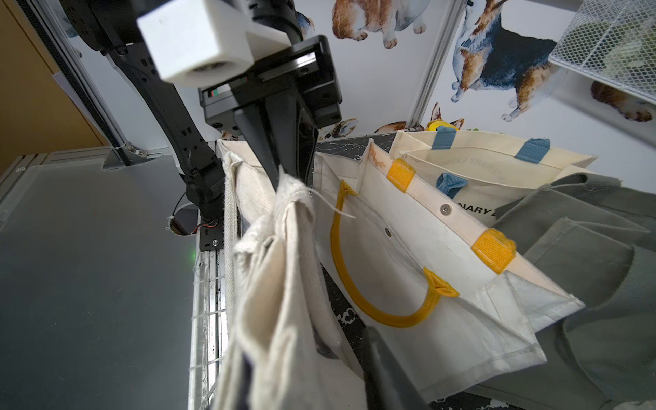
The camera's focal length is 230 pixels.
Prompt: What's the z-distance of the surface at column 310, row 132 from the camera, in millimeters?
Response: Roughly 189 mm from the viewpoint.

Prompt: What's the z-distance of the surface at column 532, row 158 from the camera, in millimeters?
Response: Roughly 411 mm from the viewpoint.

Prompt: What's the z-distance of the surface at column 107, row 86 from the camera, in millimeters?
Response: Roughly 569 mm from the viewpoint.

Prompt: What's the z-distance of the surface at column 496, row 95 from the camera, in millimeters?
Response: Roughly 640 mm from the viewpoint.

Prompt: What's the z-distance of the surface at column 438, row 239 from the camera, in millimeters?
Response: Roughly 318 mm from the viewpoint.

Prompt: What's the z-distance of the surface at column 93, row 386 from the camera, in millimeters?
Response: Roughly 348 mm from the viewpoint.

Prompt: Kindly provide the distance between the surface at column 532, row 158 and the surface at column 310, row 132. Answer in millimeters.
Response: Around 449 mm, point to point.

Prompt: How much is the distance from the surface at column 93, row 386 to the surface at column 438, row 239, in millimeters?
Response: ~552 mm

